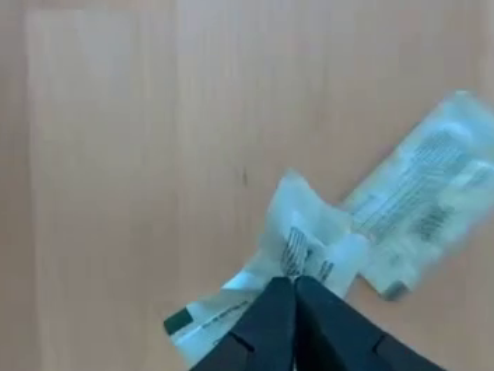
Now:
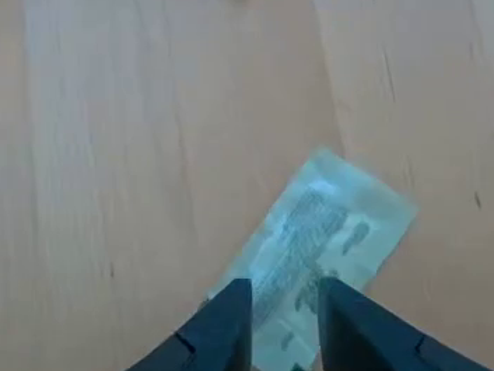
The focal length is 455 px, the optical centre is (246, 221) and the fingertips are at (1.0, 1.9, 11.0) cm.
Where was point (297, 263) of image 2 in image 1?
[418, 195]
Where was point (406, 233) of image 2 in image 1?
out of view
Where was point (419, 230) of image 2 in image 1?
out of view
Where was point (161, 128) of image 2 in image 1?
[307, 43]
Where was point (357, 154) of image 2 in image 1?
[491, 98]
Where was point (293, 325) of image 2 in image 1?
[405, 247]
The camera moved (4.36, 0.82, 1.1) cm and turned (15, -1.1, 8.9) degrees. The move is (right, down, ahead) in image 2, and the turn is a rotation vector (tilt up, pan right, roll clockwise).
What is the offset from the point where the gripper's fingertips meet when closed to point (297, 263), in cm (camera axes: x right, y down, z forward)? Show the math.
In image 1: (418, 195)
Lens distortion: small
Without the rotation = (418, 195) rotated by (-15, 1.1, -8.9) degrees = (433, 287)
Disparity in x = 433 − 297 = 136 px
Pixels from centre = 433 − 246 = 187 px
Depth = (focal length × move right − pixels from centre × move ahead) ÷ disparity = (455 × 4.36 − 187 × 1.1) ÷ 136 = (1983.8 − 205.7) ÷ 136 = 1778.1 ÷ 136 = 13.1 cm
Right of the camera = (x − centre x) × depth ÷ focal length = (297 − 246) × 13.1 ÷ 455 = 1.5 cm
Down from the camera = (y − centre y) × depth ÷ focal length = (263 − 221) × 13.1 ÷ 455 = 1.2 cm
Offset = (right, down, depth) − fingertips = (1.5, 1.2, 13.1) − (1.0, 1.9, 11.0) = (0.5, -0.7, 2.1) cm
Between the fingers? no
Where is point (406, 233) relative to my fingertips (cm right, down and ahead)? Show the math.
In image 1: out of view, so can't triangulate
Estimated depth ≈ 12.9 cm
Right of the camera = (x − centre x) × depth ÷ focal length = (406 − 246) × 12.9 ÷ 455 = 4.5 cm
Down from the camera = (y − centre y) × depth ÷ focal length = (233 − 221) × 12.9 ÷ 455 = 0.3 cm
Offset = (right, down, depth) − fingertips = (4.5, 0.3, 12.9) − (1.0, 1.9, 11.0) = (3.5, -1.6, 1.9) cm
Between the fingers? no
